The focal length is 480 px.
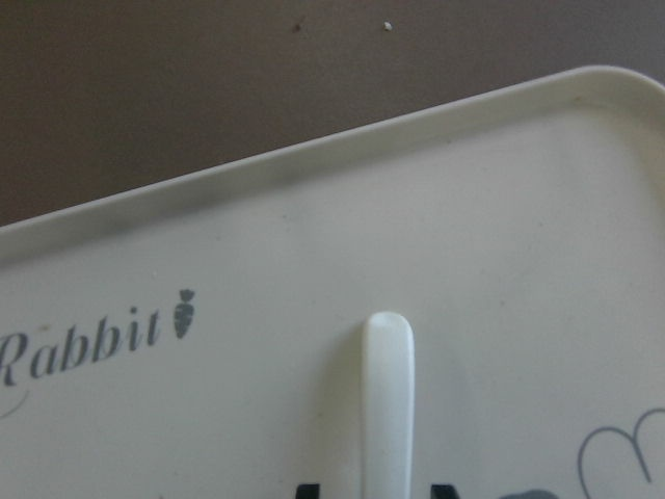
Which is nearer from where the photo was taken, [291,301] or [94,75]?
[291,301]

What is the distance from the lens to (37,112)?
192 mm

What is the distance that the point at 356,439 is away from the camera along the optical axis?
6.43 inches

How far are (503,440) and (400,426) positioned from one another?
0.036 meters

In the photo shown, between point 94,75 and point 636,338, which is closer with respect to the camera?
point 636,338

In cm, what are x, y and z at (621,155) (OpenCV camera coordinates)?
(10.9, -3.5, 18.2)

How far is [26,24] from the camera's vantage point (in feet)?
0.659

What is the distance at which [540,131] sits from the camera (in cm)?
18.4

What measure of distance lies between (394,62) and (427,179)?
0.051 m

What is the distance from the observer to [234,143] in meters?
0.188

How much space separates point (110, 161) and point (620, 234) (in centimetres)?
19.5

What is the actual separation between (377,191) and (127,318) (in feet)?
0.337

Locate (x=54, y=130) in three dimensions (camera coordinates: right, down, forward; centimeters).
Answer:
(-11.1, -4.7, 19.1)

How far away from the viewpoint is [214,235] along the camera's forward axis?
0.587ft

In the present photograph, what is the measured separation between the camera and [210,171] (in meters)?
0.177

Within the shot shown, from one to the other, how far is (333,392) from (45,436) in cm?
10.1

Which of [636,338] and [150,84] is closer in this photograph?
[636,338]

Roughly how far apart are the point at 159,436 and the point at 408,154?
0.135 metres

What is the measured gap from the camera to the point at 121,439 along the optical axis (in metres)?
0.165

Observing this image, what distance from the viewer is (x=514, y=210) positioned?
0.585 ft

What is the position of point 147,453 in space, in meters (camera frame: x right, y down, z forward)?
(-0.064, 0.070, 0.164)
